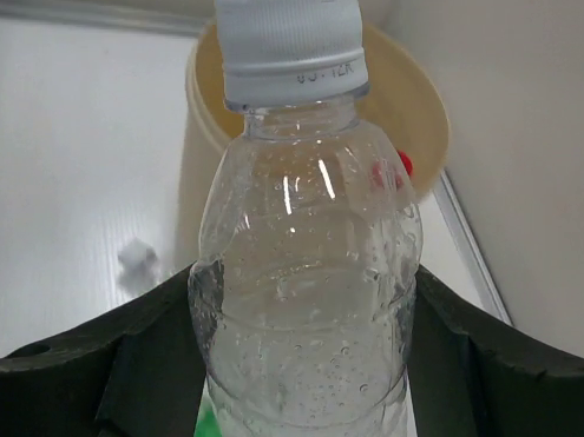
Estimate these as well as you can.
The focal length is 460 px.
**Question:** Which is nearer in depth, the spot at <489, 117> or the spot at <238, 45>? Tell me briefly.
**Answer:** The spot at <238, 45>, by the look of it.

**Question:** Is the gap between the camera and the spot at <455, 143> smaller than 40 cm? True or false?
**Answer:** false

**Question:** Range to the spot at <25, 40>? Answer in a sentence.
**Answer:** The spot at <25, 40> sits about 63.1 cm away.

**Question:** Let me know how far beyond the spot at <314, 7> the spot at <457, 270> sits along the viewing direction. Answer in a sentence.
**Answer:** Depth difference is 56.3 cm.

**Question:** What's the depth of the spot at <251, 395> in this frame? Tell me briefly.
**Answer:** Depth: 11.5 cm.

